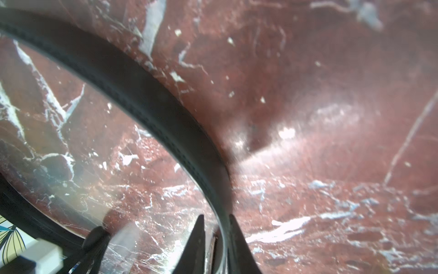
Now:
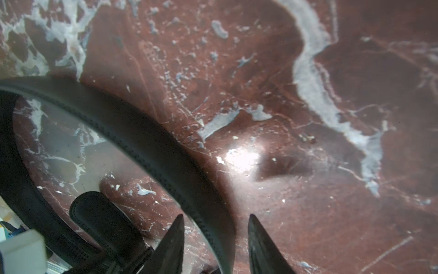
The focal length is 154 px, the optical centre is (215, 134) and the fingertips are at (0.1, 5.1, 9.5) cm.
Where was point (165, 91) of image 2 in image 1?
[86, 4]
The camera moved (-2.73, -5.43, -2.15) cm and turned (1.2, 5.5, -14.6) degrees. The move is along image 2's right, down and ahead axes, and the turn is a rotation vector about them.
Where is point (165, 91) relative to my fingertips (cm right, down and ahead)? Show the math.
In image 1: (86, 4)
Lens distortion: small
Corrected for the turn = (86, 4) rotated by (-1.2, -5.5, 14.6) degrees = (102, -32)
Disparity in y = -32 − 91 = -123 px
Pixels from centre = -32 − 134 = -166 px
Depth = (focal length × move down − pixels from centre × move ahead) ÷ disparity = (154 × (-5.43) − (-166) × (-2.15)) ÷ (-123) = (-836.22 − 356.9) ÷ (-123) = -1193.12 ÷ (-123) = 9.7 cm
Right of the camera = (x − centre x) × depth ÷ focal length = (165 − 215) × 9.7 ÷ 154 = -3.1 cm
Down from the camera = (y − centre y) × depth ÷ focal length = (91 − 134) × 9.7 ÷ 154 = -2.7 cm
From the fingertips = (right, down, depth) − fingertips = (-3.1, -2.7, 9.7) − (0.1, 5.1, 9.5) = (-3.2, -7.8, 0.2) cm
Is that point where the fingertips would close? no
